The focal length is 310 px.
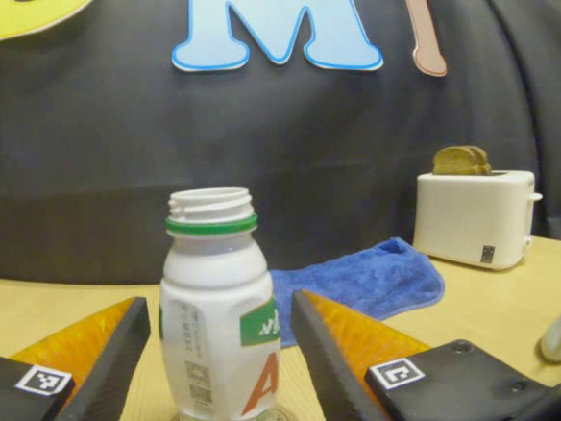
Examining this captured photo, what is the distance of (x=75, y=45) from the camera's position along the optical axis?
0.31 m

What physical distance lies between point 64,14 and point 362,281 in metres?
0.63

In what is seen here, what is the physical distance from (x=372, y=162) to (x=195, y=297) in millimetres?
470

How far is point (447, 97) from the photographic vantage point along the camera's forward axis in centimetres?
59.7

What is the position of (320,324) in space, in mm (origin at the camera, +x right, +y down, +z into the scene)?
(20, 57, 125)

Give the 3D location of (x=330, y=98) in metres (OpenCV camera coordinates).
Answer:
(0.090, -0.202, 0.464)

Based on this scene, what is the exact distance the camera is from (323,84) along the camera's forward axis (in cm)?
45.4

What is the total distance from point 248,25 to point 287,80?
118mm

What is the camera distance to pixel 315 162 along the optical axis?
0.48 metres

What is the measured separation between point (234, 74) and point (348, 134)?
0.714 ft

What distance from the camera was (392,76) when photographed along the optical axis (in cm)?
51.4

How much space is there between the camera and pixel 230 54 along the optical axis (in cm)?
38.8

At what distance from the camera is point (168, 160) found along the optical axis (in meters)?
0.40

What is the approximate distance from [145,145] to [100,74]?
0.14 meters

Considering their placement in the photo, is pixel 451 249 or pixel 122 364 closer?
pixel 122 364

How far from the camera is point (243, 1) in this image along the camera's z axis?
0.38m

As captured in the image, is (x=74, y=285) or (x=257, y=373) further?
(x=74, y=285)

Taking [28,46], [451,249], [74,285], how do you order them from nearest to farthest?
[28,46], [74,285], [451,249]

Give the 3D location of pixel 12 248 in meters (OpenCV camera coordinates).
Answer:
(-0.439, 0.098, 0.363)

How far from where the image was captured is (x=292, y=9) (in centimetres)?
40.9

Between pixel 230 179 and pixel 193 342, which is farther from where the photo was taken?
pixel 230 179

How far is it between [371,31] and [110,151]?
534 millimetres

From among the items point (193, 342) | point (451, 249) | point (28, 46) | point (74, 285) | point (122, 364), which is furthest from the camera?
point (451, 249)
